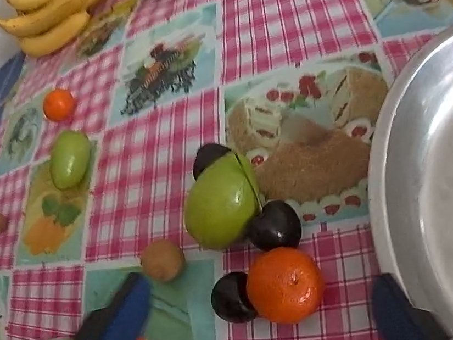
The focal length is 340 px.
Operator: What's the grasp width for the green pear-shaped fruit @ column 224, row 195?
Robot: Something like 3.5 centimetres.
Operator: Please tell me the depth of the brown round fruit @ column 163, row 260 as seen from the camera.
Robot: Depth: 18.7 centimetres.
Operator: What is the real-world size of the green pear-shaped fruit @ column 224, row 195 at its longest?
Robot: Somewhere around 5.0 centimetres.
